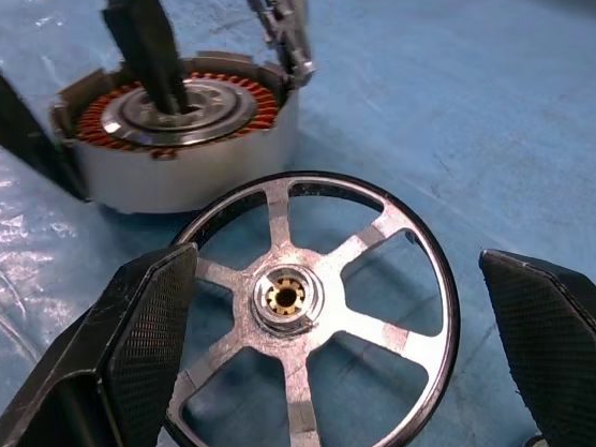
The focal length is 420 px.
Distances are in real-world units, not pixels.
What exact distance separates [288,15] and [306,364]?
10.4 centimetres

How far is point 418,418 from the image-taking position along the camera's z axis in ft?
0.308

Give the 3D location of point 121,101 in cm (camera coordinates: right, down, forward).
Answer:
(-6.9, -4.8, 16.3)

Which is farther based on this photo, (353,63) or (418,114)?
(353,63)

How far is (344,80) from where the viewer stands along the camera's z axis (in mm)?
241

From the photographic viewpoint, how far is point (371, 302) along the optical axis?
0.143 metres

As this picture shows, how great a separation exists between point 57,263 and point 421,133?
171mm

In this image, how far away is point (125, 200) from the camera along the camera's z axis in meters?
0.144

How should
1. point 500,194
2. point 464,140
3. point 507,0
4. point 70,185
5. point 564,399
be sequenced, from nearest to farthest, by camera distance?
1. point 564,399
2. point 70,185
3. point 500,194
4. point 464,140
5. point 507,0

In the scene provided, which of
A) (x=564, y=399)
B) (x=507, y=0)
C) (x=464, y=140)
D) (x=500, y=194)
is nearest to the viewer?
(x=564, y=399)

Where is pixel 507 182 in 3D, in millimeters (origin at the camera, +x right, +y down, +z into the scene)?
(92, -18, 185)

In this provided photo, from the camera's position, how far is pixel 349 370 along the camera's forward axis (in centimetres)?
12.7

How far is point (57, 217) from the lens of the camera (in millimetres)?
168

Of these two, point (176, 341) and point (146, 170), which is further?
point (146, 170)

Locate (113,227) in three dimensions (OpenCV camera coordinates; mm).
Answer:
(-73, 2, 165)

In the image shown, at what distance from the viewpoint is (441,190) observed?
0.595 ft

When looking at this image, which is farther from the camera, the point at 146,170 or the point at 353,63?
the point at 353,63

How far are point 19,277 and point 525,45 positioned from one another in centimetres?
31.1

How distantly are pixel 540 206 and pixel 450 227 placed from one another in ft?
0.140

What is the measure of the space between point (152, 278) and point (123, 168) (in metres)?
0.072

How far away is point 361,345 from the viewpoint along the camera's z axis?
0.133 meters

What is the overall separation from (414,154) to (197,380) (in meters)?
0.140

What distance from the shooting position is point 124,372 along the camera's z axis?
64mm
